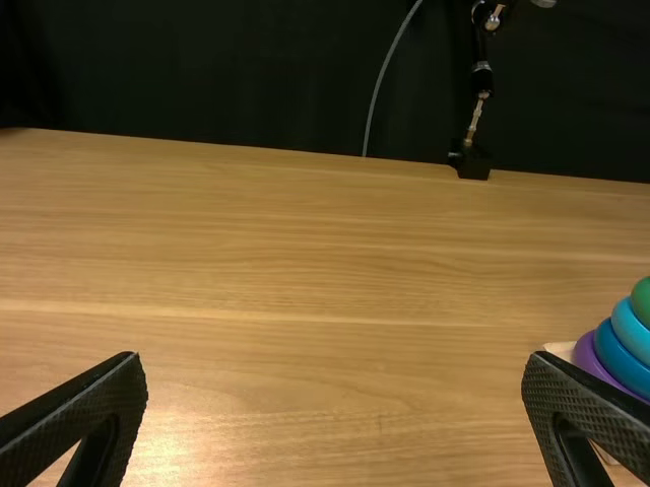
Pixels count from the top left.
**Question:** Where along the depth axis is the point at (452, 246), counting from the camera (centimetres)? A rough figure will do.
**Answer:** roughly 43 cm

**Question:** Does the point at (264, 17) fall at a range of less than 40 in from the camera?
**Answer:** yes

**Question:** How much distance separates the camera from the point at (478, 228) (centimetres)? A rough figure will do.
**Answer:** roughly 47 cm

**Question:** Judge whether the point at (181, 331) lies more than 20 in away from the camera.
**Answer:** no

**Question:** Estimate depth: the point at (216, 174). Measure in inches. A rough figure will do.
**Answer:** roughly 20 in

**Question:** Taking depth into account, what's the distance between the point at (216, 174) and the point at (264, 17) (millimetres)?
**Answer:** roughly 250 mm

